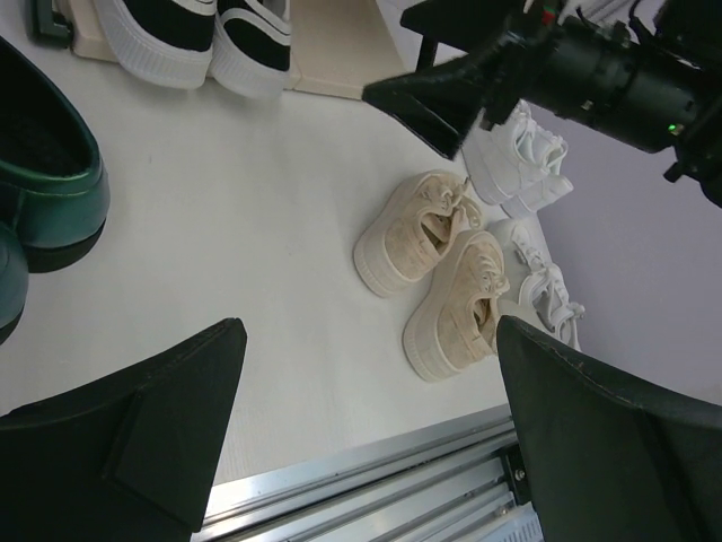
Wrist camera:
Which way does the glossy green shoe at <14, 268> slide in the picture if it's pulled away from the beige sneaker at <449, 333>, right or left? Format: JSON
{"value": "left"}

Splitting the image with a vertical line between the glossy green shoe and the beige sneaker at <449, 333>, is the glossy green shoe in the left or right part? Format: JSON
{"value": "left"}

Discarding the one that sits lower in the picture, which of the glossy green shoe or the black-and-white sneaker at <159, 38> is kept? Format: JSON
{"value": "the black-and-white sneaker"}

